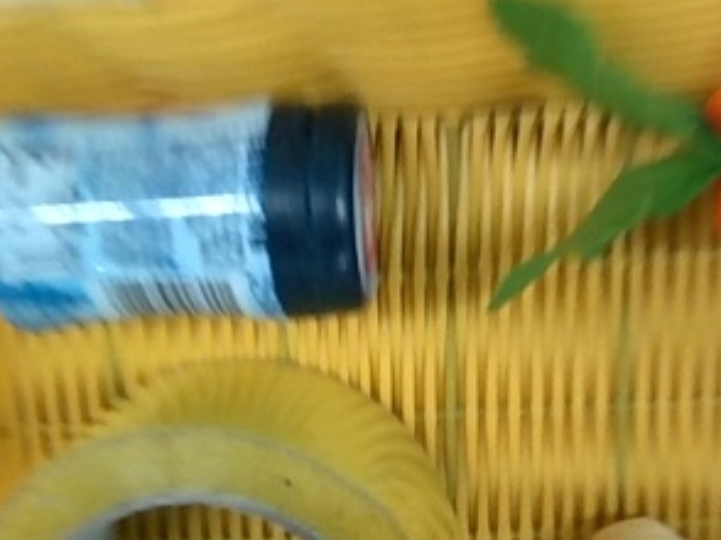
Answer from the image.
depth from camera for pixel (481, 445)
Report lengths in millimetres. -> That's 234 mm.
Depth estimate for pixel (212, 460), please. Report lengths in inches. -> Looks like 8.0 in.
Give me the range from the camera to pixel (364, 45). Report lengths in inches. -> Pixel (364, 45) sits about 7.2 in away.
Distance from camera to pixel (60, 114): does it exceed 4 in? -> yes
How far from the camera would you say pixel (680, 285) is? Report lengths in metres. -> 0.217 m, roughly.
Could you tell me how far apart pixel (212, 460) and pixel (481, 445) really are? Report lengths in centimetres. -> ~6.8 cm
